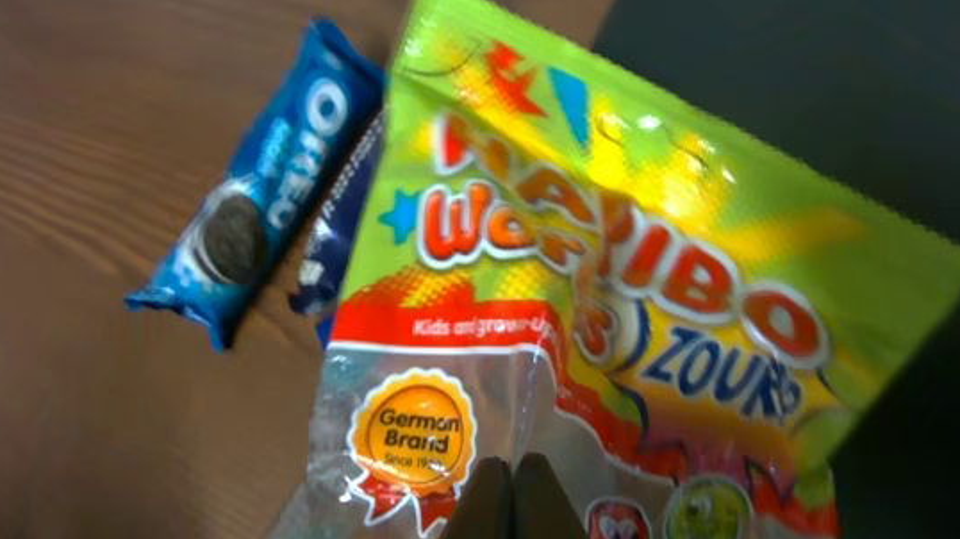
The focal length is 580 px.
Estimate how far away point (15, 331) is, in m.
0.35
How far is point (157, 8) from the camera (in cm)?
44.5
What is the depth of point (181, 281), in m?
0.28
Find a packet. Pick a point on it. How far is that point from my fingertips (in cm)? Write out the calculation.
Where the fingertips would meet: pixel (502, 500), depth ~ 9.5 cm
Packet: pixel (236, 236), depth ~ 29.4 cm
Ahead = object depth - fingertip depth = 29.4 - 9.5 = 19.9 cm
Right of the fingertips ~ -13.6 cm
Down from the fingertips ~ -6.1 cm
Total distance = sqrt(ahead**2 + right**2 + down**2) = sqrt(19.9**2 + (-13.6)**2 + (-6.1)**2) = 24.9 cm
